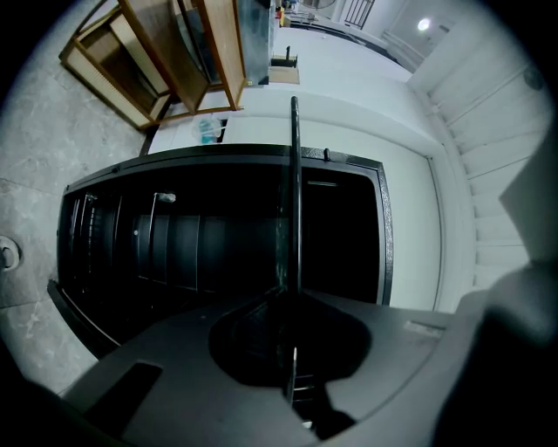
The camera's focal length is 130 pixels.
Straight-line distance, the shelf at (174,251) to the surface at (185,230)?
a. 5.3 cm
b. 9.3 cm
b

Straight-line distance, the surface at (379,265) to the surface at (200,218)?
a. 51.1 cm
b. 23.7 cm
c. 11.0 cm
d. 5.1 cm
a

Straight-line distance, the surface at (395,275) to the surface at (277,114)?
a. 74.3 cm
b. 277.3 cm
c. 143.5 cm
d. 38.4 cm
c

Straight-line distance, the surface at (357,116) to the surface at (316,126)?
a. 15.3 cm
b. 31.9 cm
b

the depth at the shelf at (174,251)?
a. 19.7 cm
b. 40.3 cm
b

